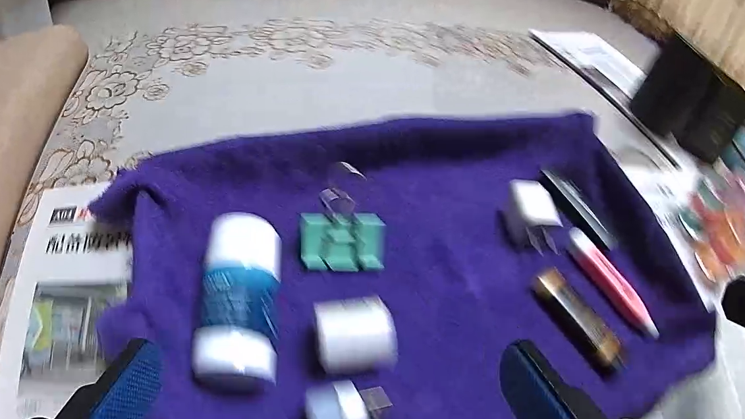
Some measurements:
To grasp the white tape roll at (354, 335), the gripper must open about 3.5 cm.
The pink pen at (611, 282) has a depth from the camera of 21.3 cm.
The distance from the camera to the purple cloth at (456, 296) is 21.3 cm.
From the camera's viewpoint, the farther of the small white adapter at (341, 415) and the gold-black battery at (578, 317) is the gold-black battery.
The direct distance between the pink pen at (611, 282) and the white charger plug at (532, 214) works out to 7.4 cm.
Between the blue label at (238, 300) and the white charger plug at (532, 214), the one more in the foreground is the blue label.
